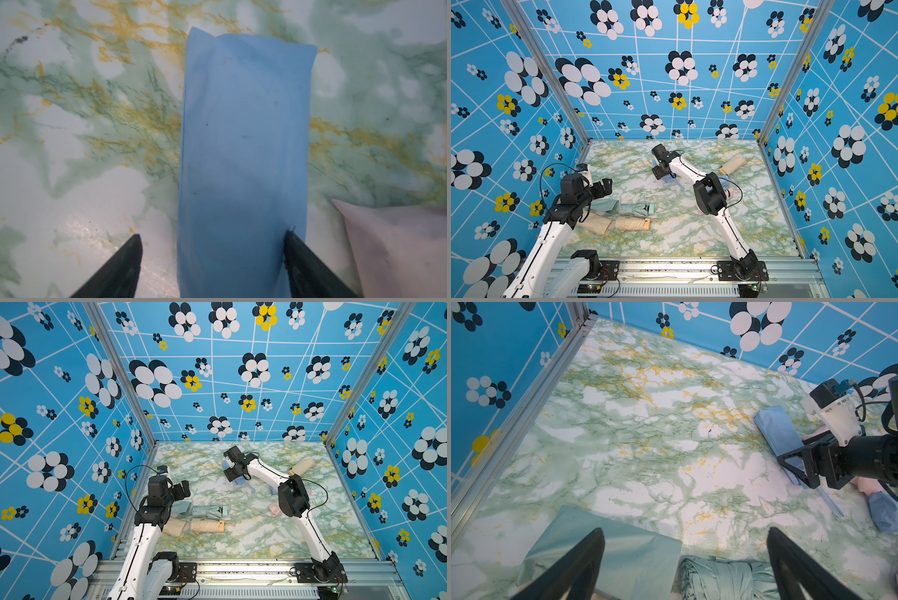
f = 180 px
the pink sleeve near (396, 240) lateral displacement - right: 103 millimetres
